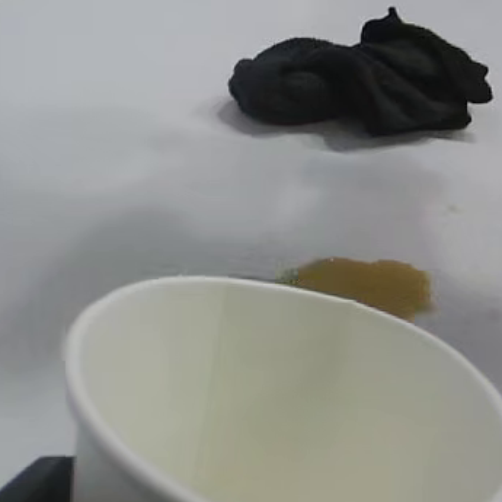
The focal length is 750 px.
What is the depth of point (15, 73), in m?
0.40
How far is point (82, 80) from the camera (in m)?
0.40
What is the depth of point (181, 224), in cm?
30.7
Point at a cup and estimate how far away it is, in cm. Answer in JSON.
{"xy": [296, 469], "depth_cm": 13.6}
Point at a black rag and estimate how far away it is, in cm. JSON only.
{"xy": [402, 80], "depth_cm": 35.5}
